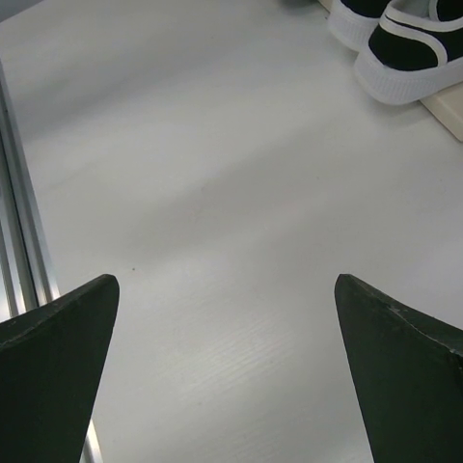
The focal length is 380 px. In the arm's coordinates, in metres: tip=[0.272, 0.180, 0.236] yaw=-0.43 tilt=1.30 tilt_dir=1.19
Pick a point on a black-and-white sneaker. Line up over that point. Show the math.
Black-and-white sneaker: at (419, 53)
Where the gripper would land: (268, 353)
Offset right in the image ≈ 0.154 m
Offset up in the image ≈ 0.244 m
Image right, in the arm's axes = (cos(yaw), sin(yaw)) = (cos(-0.43), sin(-0.43)) = (0.909, -0.417)
Image up, in the arm's axes = (-sin(yaw), cos(yaw)) = (0.417, 0.909)
Move = offset right * image right + offset up * image up = 0.154 * (0.909, -0.417) + 0.244 * (0.417, 0.909) = (0.242, 0.158) m
Target = tip + move = (0.272, 0.180) + (0.242, 0.158) = (0.514, 0.338) m
Distance to move = sqrt(0.242^2 + 0.158^2) = 0.289 m
Already lined up (within 0.02 m)? 0.289 >= 0.02, so no
